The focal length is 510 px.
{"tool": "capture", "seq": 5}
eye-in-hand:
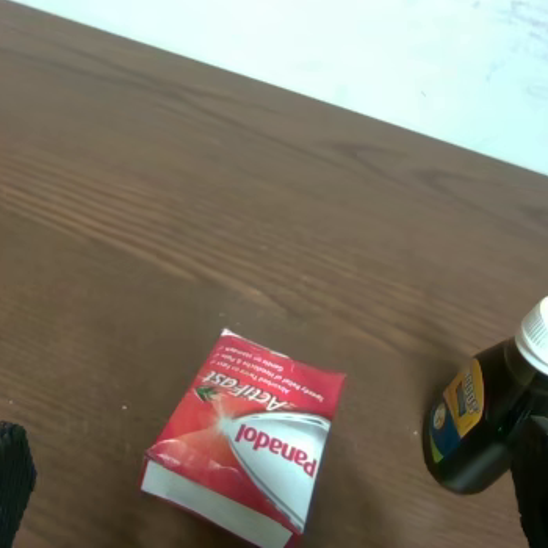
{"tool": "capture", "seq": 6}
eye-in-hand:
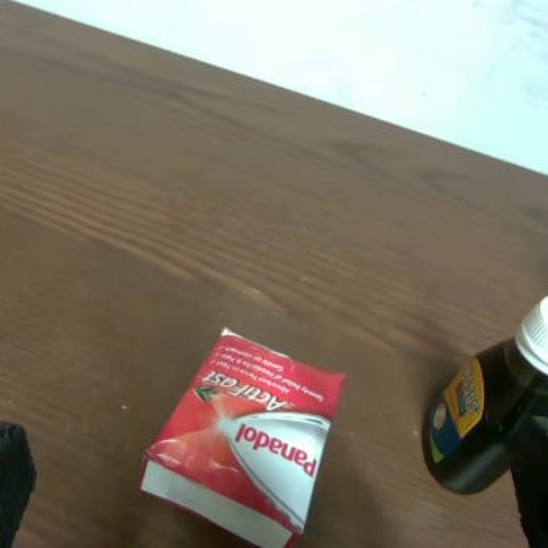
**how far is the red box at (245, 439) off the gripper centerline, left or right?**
Left: 7 mm

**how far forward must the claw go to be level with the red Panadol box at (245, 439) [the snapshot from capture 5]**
~96 mm

